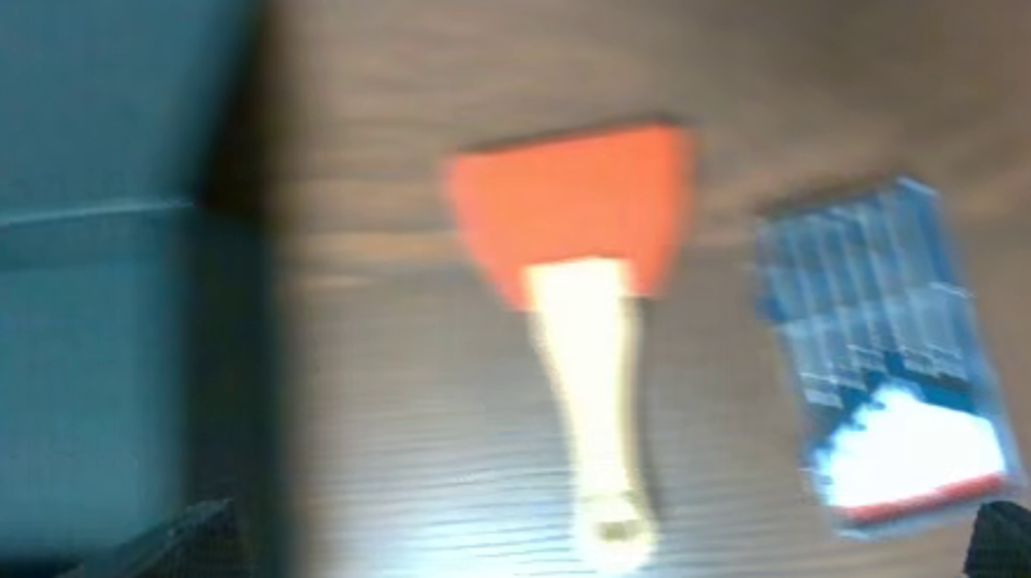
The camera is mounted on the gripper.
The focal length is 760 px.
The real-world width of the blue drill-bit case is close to 8 centimetres.
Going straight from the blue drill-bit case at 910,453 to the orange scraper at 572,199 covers 17 centimetres.
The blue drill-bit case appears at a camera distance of 30 centimetres.
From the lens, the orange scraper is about 32 centimetres away.
